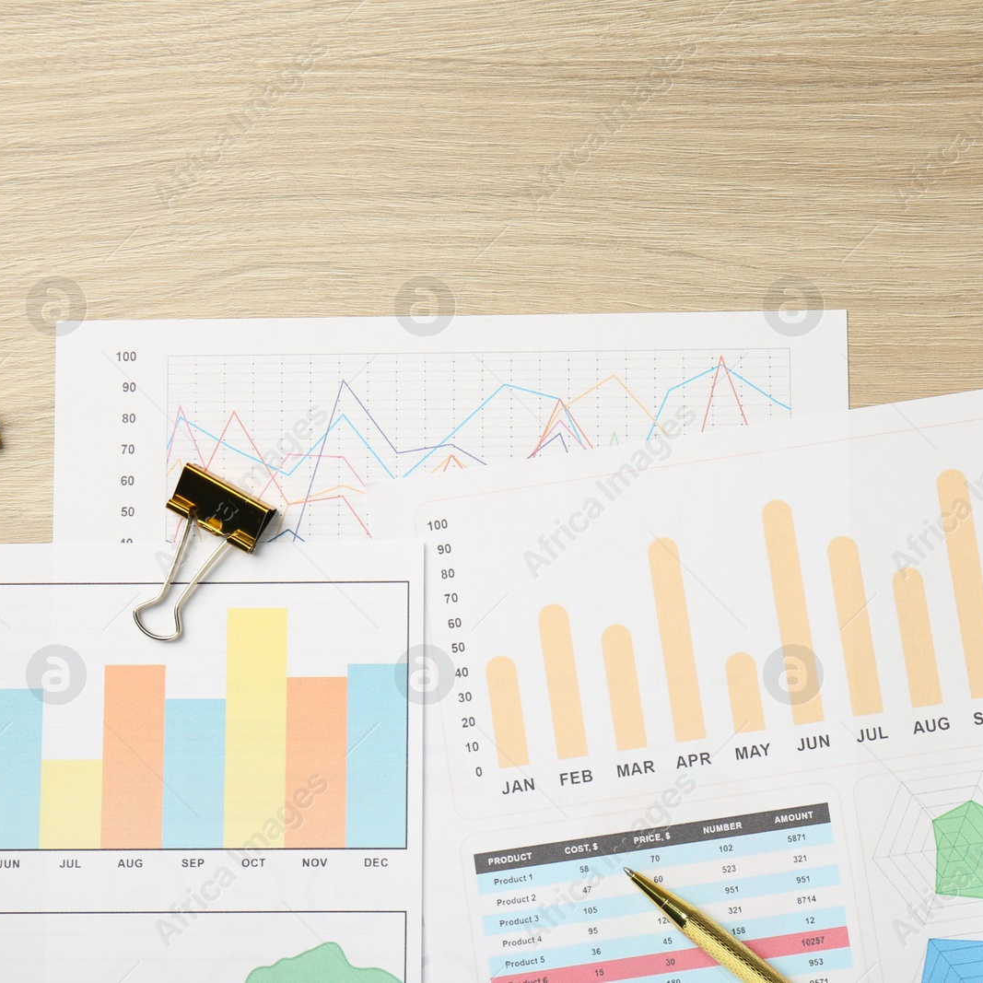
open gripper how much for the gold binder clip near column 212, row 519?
About 1.0 in.
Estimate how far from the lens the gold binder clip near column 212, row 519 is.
About 10.6 in.
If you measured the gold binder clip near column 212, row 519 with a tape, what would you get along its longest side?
About 1.8 in.
